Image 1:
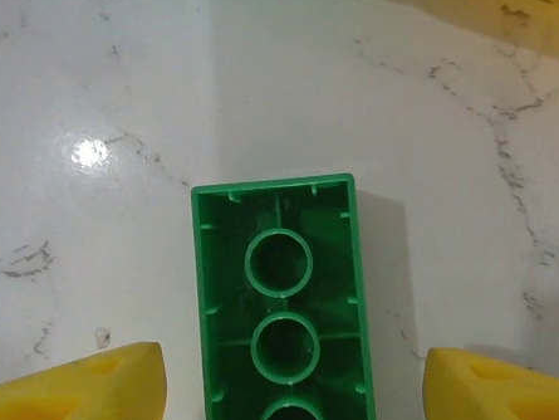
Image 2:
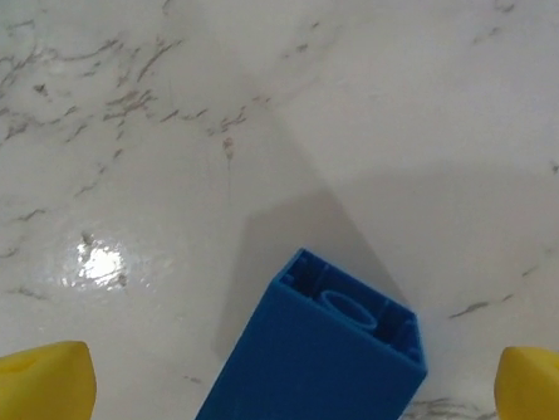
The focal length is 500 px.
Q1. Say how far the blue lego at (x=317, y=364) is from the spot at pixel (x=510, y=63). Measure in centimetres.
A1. The distance is about 7.6 cm.

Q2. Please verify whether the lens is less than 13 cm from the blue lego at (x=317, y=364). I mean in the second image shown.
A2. yes

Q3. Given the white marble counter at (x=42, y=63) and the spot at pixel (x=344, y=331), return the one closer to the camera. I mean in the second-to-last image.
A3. The spot at pixel (x=344, y=331) sits closer.

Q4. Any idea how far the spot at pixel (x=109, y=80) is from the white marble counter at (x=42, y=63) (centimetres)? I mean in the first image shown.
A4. That's roughly 1.9 cm.

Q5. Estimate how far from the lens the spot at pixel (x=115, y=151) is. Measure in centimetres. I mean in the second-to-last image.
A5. Close to 12.3 cm.

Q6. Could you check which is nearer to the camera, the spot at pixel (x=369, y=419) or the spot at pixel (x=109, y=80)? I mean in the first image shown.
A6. The spot at pixel (x=369, y=419) is closer.

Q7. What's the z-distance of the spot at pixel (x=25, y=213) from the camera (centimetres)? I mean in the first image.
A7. I'd say 12.4 cm.

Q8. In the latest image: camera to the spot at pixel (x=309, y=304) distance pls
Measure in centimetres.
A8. Somewhere near 8.8 cm.

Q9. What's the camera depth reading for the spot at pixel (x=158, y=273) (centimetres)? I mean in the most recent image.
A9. Estimated at 12.8 cm.

